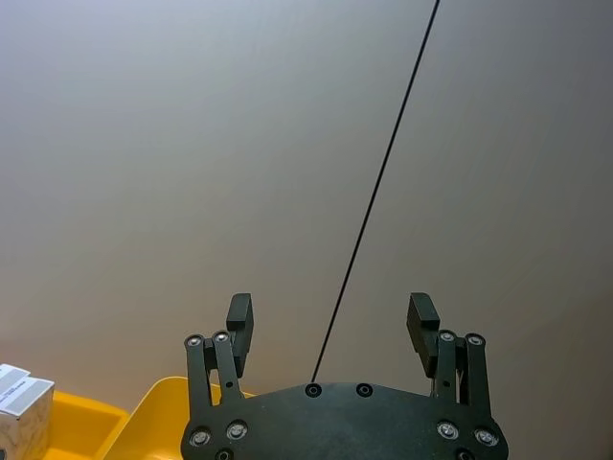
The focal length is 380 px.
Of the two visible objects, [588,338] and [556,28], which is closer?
[556,28]

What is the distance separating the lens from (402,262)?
1.628ft

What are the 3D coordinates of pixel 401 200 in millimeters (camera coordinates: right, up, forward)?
(120, 38, 482)

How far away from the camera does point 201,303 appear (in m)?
0.508

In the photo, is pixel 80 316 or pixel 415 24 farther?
pixel 80 316

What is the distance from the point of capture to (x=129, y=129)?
1.541 feet

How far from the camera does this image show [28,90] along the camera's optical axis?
1.519ft

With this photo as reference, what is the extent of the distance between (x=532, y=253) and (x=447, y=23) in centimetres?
30.9

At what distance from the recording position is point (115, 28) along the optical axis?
0.450 m

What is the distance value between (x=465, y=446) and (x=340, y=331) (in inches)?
16.61

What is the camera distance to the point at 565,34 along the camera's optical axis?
44.5 centimetres

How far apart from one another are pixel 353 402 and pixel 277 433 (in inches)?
0.97

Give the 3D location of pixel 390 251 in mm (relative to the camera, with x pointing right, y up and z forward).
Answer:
(108, -28, 494)

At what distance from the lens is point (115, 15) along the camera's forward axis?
44.7cm

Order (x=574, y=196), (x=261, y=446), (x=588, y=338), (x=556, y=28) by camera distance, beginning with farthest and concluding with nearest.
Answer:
1. (x=588, y=338)
2. (x=574, y=196)
3. (x=556, y=28)
4. (x=261, y=446)

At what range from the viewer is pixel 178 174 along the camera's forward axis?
47.9 centimetres

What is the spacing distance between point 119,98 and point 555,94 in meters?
0.537

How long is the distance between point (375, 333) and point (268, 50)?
38.9 cm

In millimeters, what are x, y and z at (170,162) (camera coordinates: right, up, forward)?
(-175, 86, 476)

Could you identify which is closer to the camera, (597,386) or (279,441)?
(279,441)

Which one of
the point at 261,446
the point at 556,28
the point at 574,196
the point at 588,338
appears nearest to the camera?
the point at 261,446

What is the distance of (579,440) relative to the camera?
0.539m

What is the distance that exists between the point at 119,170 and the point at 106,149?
2.9 cm
